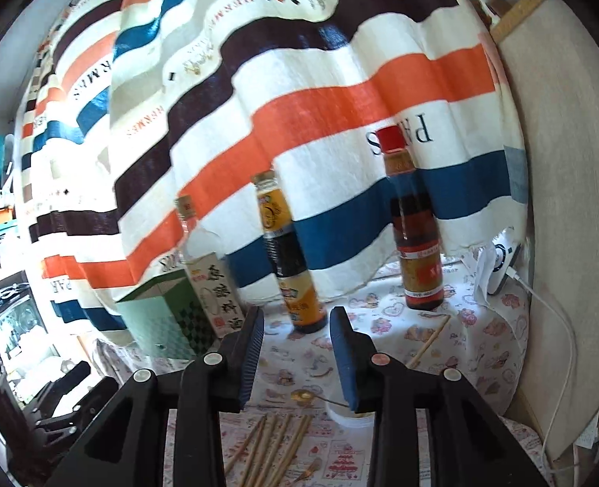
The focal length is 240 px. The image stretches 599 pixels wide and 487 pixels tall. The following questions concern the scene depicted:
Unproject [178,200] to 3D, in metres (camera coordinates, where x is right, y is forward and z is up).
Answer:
(-0.178, 0.323, 0.064)

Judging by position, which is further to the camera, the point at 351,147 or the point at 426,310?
the point at 426,310

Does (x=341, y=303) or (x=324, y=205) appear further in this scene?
(x=341, y=303)

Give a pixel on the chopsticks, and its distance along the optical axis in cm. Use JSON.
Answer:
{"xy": [274, 450], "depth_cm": 27.3}

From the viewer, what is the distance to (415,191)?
10.93 inches

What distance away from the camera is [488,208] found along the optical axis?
0.242 metres

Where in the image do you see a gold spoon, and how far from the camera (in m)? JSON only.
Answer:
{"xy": [305, 396], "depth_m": 0.249}

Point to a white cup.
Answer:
(351, 415)

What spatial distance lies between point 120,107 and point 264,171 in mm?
324

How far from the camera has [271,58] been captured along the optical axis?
0.724ft

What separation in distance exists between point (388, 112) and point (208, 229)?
32.7 centimetres

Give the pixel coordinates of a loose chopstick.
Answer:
(432,340)

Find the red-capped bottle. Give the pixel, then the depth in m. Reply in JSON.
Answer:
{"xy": [414, 229], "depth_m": 0.289}

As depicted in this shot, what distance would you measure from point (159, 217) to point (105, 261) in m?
0.218

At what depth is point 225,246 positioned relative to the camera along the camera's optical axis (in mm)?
385

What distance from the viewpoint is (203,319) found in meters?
0.390

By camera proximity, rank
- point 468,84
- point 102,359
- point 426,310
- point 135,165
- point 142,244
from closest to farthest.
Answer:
point 468,84 → point 426,310 → point 135,165 → point 142,244 → point 102,359

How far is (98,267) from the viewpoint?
43.0 centimetres

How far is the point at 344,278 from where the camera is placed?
28.8 centimetres

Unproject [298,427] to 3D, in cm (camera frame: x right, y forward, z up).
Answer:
(-0.2, 31.6, -30.4)

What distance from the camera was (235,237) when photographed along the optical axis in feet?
1.233

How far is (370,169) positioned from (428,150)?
8.5 centimetres
